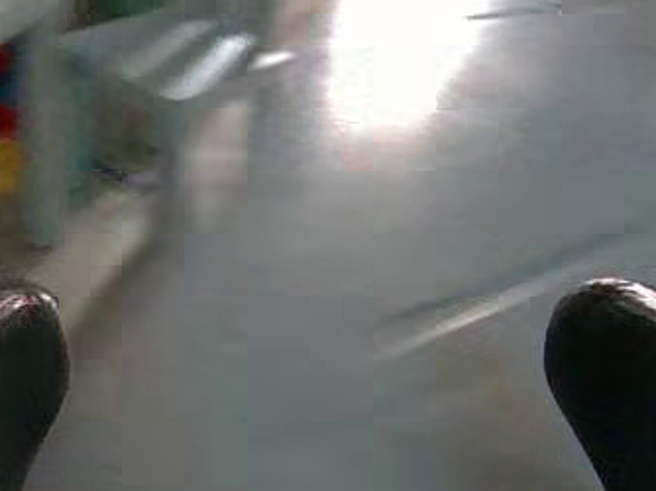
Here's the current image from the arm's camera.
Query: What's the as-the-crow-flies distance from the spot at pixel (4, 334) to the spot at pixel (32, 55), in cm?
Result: 96.2 centimetres.
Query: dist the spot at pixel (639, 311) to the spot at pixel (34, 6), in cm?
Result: 95.0 centimetres.
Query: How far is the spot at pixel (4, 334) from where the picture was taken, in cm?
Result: 8.2 centimetres.
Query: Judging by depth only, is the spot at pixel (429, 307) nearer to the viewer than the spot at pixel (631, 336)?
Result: No.
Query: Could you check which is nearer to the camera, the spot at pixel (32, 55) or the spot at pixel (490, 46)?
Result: The spot at pixel (490, 46).
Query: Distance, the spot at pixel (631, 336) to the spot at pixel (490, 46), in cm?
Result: 22.1 centimetres.
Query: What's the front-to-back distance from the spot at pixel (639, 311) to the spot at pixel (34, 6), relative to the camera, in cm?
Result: 82.2 centimetres.
